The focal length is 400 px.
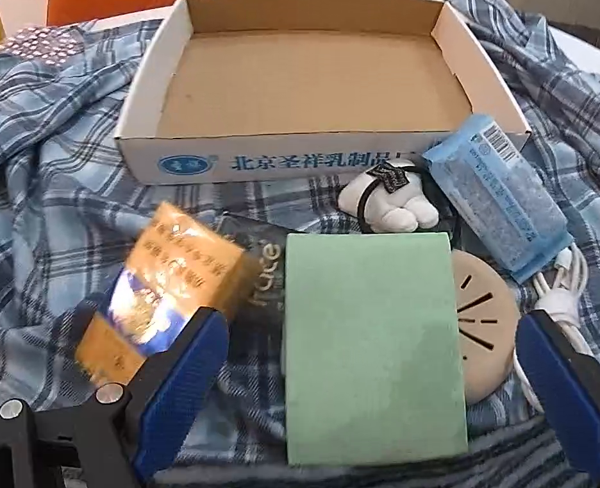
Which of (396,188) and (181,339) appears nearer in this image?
(181,339)

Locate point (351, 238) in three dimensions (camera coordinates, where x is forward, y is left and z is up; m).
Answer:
(0.161, -0.021, 0.002)

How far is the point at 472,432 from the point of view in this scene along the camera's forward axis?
0.141 m

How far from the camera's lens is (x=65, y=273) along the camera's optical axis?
194 millimetres

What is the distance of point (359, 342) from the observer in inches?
5.73

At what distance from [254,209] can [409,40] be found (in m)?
0.226

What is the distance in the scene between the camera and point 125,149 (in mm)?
195

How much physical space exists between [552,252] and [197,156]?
0.633ft

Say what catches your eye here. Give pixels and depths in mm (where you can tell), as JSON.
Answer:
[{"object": "cardboard tray", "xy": [300, 159], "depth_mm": 209}, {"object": "small white plush toy", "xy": [393, 201], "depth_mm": 191}, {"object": "blue tissue pack", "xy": [499, 193], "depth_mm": 173}, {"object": "green cloth", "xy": [374, 345], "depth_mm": 144}, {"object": "white cable", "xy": [563, 288]}, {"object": "beige round disc", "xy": [490, 321], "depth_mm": 161}]

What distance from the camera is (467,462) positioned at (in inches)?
5.27

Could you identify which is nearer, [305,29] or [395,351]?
[395,351]

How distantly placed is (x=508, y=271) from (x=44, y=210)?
261mm

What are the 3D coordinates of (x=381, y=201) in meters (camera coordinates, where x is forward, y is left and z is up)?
(0.192, -0.040, 0.021)

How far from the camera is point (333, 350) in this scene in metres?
0.146

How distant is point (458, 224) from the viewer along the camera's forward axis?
0.642ft

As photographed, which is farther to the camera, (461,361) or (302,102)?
(302,102)

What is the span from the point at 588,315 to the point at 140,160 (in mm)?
264

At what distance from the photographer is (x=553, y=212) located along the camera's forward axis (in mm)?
167
